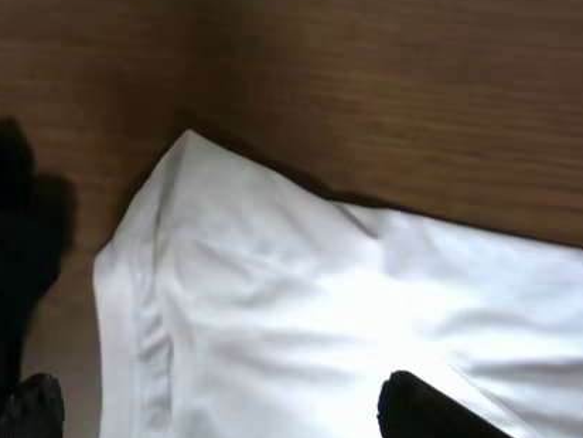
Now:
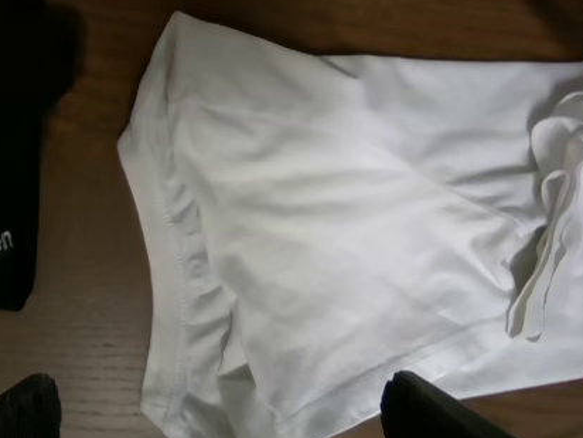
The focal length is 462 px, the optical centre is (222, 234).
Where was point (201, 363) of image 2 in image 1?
out of view
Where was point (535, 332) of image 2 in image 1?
out of view
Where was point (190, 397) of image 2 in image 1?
out of view
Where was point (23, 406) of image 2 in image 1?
on the gripper
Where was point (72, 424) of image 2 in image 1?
out of view
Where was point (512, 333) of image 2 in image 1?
out of view
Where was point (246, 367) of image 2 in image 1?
out of view
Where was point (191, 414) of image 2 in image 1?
out of view
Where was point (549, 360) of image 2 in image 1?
out of view
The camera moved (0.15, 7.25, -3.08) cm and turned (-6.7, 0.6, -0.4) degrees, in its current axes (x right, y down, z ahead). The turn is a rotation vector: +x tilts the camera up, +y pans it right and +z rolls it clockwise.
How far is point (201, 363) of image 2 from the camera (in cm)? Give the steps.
Same point in image 1: out of view, so can't triangulate
Depth by eye ≈ 27.9 cm
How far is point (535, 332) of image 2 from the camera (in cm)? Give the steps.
Same point in image 1: out of view, so can't triangulate
Depth by eye ≈ 30.3 cm
